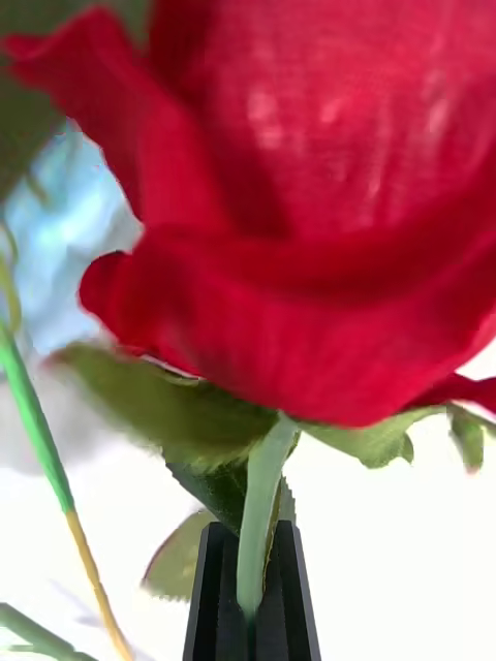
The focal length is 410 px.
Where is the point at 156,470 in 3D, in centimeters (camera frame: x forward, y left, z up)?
(14.0, 3.0, -4.8)

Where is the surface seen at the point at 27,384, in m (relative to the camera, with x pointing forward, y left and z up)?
(0.144, 0.077, -0.019)

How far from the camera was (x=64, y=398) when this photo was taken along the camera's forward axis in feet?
0.466

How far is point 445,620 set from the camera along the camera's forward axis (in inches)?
5.19

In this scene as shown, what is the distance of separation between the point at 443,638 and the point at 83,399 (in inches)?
5.71

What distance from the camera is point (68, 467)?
14.7 centimetres

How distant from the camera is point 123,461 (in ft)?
0.466

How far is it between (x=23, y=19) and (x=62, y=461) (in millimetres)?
141

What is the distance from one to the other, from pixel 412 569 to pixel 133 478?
98 millimetres

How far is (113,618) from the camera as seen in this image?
0.156 meters

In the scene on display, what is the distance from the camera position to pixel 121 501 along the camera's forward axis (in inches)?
5.71

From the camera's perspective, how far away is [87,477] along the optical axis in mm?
146

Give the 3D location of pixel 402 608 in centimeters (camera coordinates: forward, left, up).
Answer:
(13.4, -5.3, -9.2)

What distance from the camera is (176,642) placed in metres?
0.153

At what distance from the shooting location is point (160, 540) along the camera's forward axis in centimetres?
14.5

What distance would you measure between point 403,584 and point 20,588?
14.7 centimetres

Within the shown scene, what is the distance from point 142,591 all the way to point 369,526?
88mm

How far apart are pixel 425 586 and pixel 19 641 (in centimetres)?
16.2
